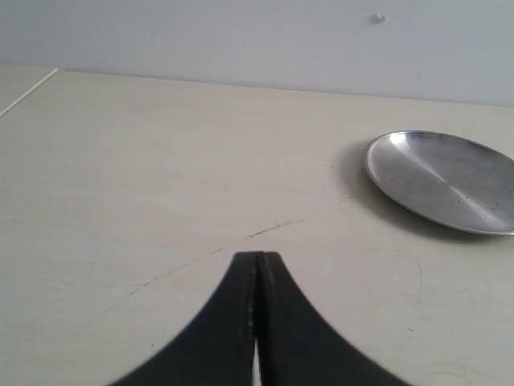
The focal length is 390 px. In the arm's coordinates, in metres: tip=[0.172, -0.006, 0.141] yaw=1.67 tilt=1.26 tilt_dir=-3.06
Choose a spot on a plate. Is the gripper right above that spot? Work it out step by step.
Plate: pixel (446, 179)
Spot straight below the gripper: below the image
Error right in the image ≈ 0.242 m
Error up in the image ≈ 0.304 m
Image right, in the arm's axes = (cos(yaw), sin(yaw)) = (cos(1.67), sin(1.67)) = (-0.099, 0.995)
Image up, in the arm's axes = (-sin(yaw), cos(yaw)) = (-0.995, -0.099)
Move = error right * image right + error up * image up = 0.242 * (-0.099, 0.995) + 0.304 * (-0.995, -0.099) = (-0.326, 0.211) m
New position = tip + move = (0.172, -0.006) + (-0.326, 0.211) = (-0.154, 0.205) m
Distance to move = sqrt((-0.326)^2 + 0.211^2) = 0.388 m
Lined up (within 0.02 m)? 0.388 >= 0.02, so no
